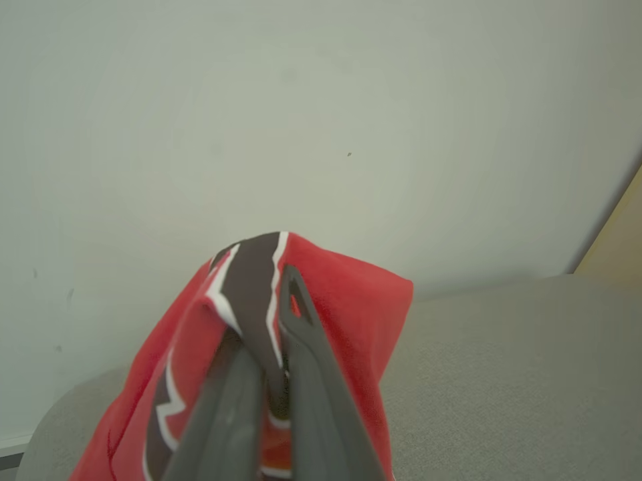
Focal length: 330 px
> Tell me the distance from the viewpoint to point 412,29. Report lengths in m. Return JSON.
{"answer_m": 0.399}
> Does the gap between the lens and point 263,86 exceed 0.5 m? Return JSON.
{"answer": false}
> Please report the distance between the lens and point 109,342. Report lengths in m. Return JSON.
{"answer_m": 0.430}
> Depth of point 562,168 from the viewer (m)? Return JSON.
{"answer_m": 0.631}
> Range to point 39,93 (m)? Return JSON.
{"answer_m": 0.282}
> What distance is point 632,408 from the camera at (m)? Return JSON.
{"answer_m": 0.360}
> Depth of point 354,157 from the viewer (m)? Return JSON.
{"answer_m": 0.451}
